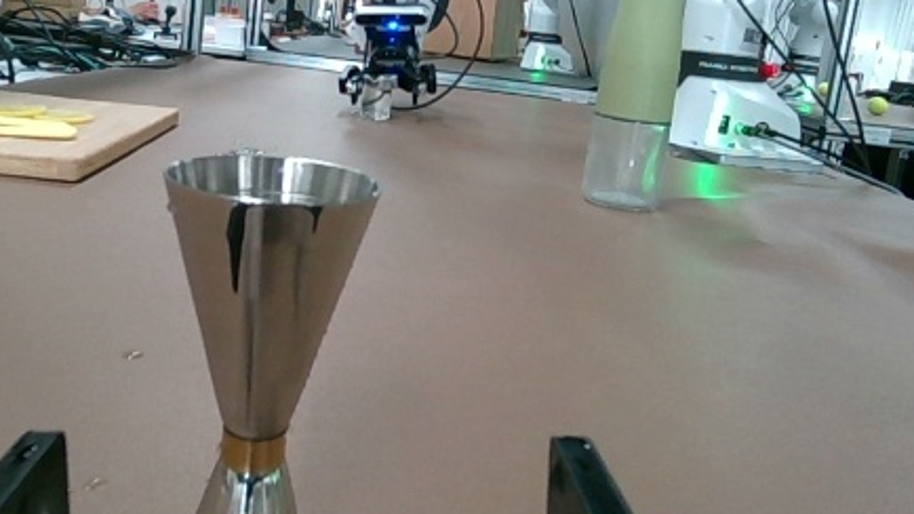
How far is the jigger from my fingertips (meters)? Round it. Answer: 0.05
